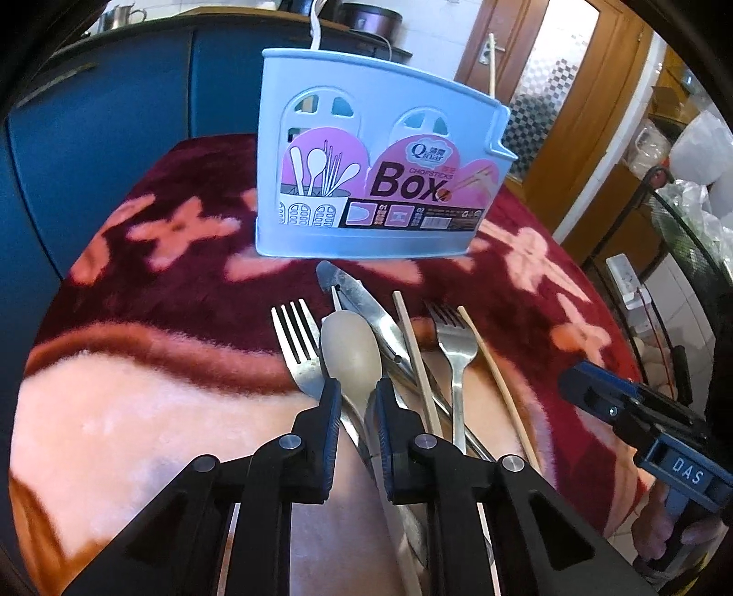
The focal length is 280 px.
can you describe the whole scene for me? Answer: a light blue plastic utensil holder with a printed label stands on a dark red and pink fuzzy cloth with a flower pattern. some cutlery and chopsticks lie in a pile in front of it, with black gripper jaws reaching in from the bottom. behind it there are blue cabinets and a wooden door with a glass panel.
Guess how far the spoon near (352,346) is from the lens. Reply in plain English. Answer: The spoon near (352,346) appears at a camera distance of 0.136m.
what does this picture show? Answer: a gripper's view of loose utensils on a patterned fuzzy cloth, in front of a light blue utensil holder in what looks like a kitchen.
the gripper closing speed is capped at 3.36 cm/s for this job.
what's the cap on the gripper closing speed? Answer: 3.36 cm/s
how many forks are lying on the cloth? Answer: two forks
